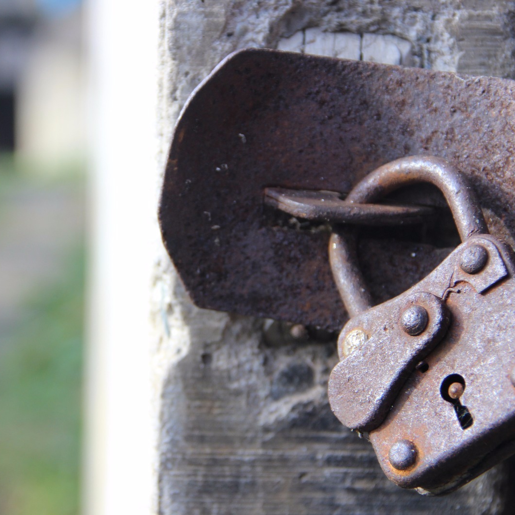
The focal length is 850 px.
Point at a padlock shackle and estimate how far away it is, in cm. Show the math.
Location: (379, 191)
Edges: (334, 273), (456, 168)
Span in the image = √((456 − 334)² + (273 − 168)²) = 161 px
Real span ≈ 4.5 cm
Distance from the camera = focal length × real span / span in the image = 850 × 4.5 / 161 = 23.8 cm
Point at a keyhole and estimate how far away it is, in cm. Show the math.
Location: (454, 398)
Edges: (449, 375), (467, 428)
Span in the image = √((467 − 449)² + (428 − 375)²) = 56 px
Real span ≈ 1.4 cm
Distance from the camera = focal length × real span / span in the image = 850 × 1.4 / 56 = 21.2 cm
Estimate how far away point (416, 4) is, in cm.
26.0
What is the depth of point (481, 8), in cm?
26.0
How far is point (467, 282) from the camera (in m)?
0.216
